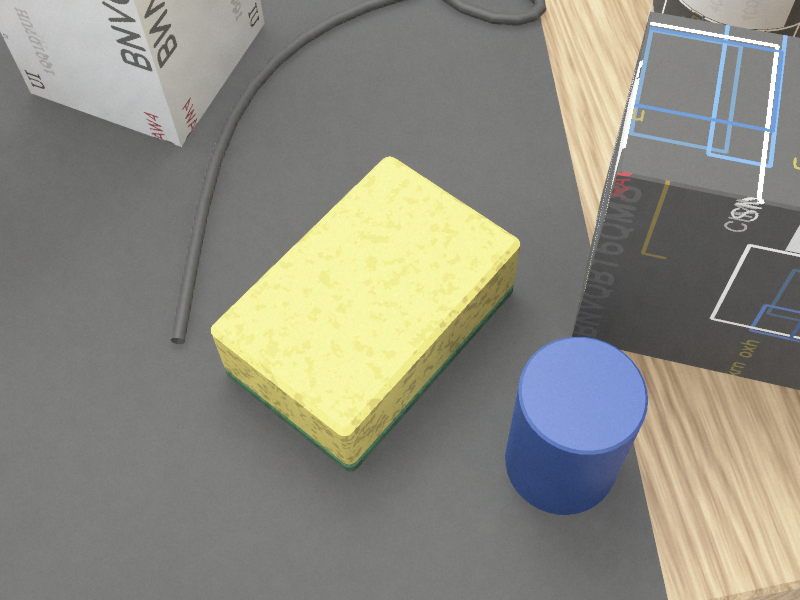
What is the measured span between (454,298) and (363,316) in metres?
0.031

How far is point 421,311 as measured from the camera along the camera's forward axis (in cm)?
33.8

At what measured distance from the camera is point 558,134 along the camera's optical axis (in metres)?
0.416

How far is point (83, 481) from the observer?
1.141 ft

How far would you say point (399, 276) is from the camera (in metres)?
0.344

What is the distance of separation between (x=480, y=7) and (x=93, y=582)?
27.8 centimetres

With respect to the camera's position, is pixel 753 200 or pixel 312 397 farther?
pixel 312 397

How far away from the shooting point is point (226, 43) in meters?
0.421

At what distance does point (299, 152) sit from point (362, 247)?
0.081m

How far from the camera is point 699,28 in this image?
1.012ft

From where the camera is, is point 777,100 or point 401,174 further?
point 401,174

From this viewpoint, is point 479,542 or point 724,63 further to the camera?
point 479,542

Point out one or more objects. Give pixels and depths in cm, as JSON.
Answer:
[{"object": "sponge", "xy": [367, 310], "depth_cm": 33.8}]

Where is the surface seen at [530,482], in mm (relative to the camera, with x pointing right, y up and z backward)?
(41, -58, -325)

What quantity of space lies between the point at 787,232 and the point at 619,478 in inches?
4.08

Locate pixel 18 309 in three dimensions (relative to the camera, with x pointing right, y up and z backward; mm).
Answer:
(-141, -4, -381)

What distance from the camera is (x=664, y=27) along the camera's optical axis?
12.16 inches

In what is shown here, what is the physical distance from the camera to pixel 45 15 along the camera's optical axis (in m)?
0.377
